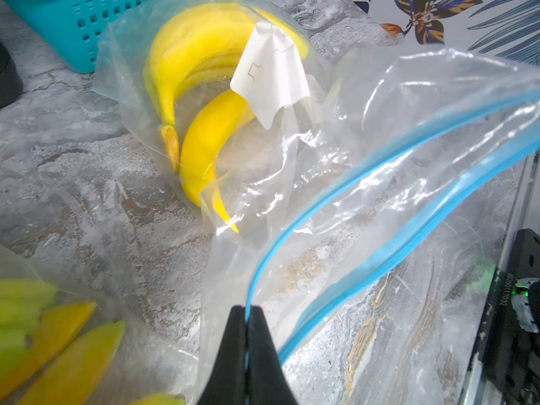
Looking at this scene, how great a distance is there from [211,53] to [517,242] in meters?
0.437

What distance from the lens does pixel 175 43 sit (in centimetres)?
17.9

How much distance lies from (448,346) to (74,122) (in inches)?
16.73

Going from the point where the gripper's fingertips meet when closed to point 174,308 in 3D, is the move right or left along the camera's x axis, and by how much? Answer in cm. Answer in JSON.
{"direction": "left", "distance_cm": 6.9}

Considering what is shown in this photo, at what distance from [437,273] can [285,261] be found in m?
0.185

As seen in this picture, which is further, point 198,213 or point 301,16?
point 301,16

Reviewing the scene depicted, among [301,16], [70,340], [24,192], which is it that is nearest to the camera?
[70,340]

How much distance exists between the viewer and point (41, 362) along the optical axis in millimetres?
129

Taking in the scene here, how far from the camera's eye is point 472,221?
1.061ft

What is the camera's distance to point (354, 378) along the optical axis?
21.6cm

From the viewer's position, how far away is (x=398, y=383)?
0.748ft

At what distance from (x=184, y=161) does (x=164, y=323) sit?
0.415 ft

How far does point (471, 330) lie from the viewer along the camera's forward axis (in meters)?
0.272

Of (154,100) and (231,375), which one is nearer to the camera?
(231,375)

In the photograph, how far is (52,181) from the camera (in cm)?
17.6

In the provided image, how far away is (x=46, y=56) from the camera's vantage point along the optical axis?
7.94 inches

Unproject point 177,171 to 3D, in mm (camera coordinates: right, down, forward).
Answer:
(-91, -29, 213)

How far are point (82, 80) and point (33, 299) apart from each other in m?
0.194

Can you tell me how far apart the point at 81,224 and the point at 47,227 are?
0.080 feet

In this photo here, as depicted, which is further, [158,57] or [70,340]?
[158,57]

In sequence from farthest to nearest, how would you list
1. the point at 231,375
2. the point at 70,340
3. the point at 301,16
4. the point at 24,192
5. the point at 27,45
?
the point at 301,16
the point at 27,45
the point at 24,192
the point at 70,340
the point at 231,375

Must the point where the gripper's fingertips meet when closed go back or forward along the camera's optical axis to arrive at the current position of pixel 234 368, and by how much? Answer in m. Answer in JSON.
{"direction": "back", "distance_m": 0.032}

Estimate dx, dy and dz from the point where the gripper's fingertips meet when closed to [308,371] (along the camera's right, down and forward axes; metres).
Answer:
(0.041, 0.088, 0.107)

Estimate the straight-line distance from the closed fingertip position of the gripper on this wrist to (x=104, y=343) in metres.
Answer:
0.120

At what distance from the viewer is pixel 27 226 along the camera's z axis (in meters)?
0.163

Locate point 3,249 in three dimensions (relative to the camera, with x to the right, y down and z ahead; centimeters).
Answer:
(-20.1, 3.3, 15.4)

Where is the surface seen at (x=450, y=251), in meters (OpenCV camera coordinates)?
(0.214, 0.054, 0.296)
